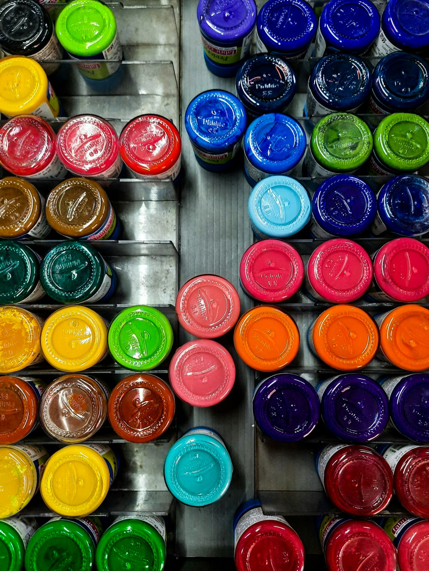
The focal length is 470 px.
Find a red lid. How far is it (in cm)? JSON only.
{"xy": [358, 481], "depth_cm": 19.9}
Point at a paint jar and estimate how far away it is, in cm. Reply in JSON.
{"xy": [197, 464], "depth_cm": 20.3}
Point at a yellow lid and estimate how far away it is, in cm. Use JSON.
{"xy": [75, 481], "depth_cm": 20.2}
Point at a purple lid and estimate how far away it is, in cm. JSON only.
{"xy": [286, 407], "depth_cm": 20.3}
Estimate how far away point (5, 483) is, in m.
0.202
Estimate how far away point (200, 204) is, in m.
0.248
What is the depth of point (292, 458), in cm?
23.0
